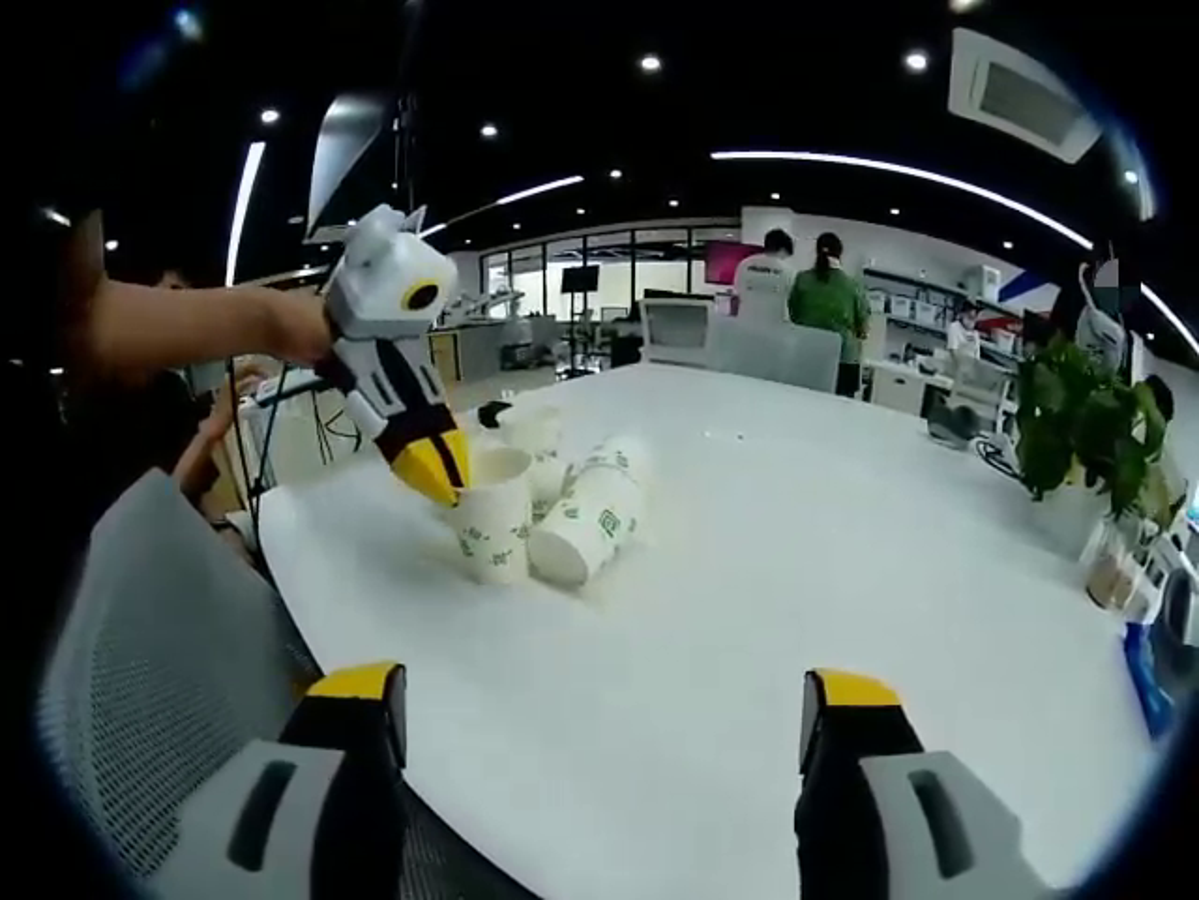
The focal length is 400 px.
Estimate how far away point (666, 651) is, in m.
0.21
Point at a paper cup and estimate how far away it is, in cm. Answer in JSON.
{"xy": [489, 520], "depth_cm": 24.8}
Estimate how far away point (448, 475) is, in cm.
24.8
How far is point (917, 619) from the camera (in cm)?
20.4
